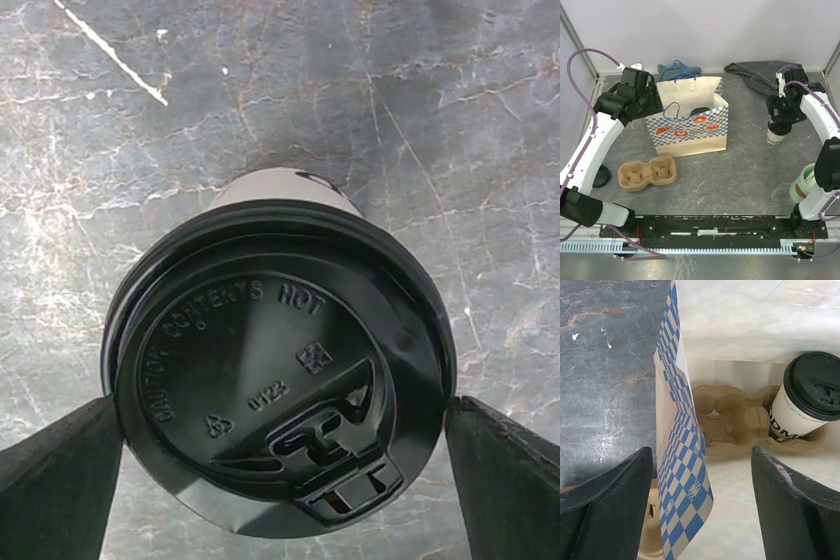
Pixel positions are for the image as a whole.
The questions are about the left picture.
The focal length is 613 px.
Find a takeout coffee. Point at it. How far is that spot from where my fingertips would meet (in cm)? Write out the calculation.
Where the fingertips would meet: at (283, 410), depth ≈ 15.0 cm
Takeout coffee: at (260, 354), depth ≈ 13.9 cm
Ahead = object depth - fingertip depth = 13.9 - 15.0 = -1.1 cm
Right of the fingertips ≈ -0.5 cm
Down from the fingertips ≈ -1.4 cm
Straight-line distance = √(ahead² + right² + down²) = √((-1.1)² + (-0.5)² + (-1.4)²) = 1.8 cm
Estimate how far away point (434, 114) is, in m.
0.228
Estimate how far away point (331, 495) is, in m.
0.152
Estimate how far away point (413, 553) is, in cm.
33.8
